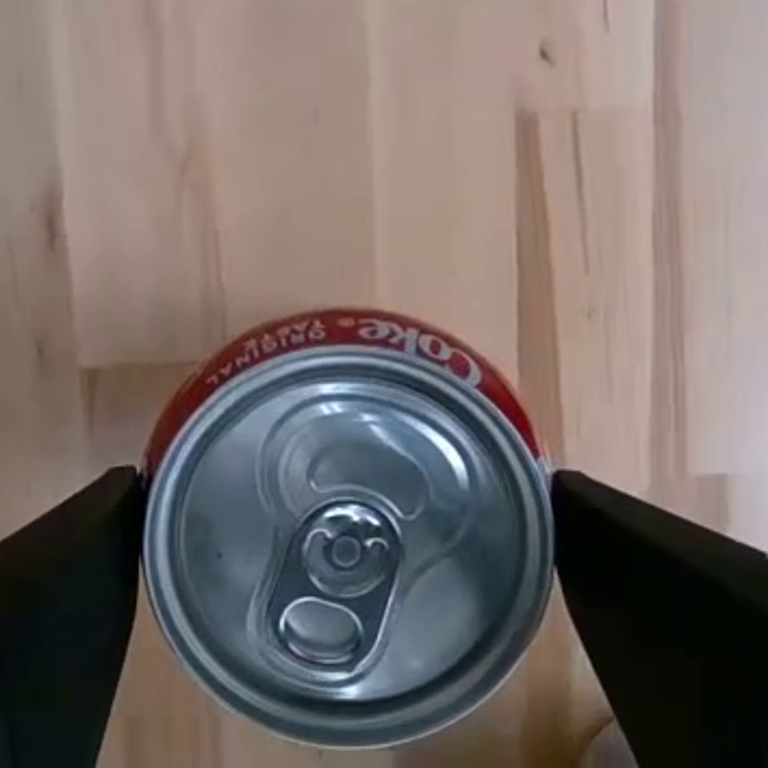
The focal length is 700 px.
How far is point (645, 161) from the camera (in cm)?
21.2
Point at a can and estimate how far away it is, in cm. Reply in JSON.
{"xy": [350, 526], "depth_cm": 10.0}
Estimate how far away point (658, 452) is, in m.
0.224
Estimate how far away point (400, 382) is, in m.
0.098
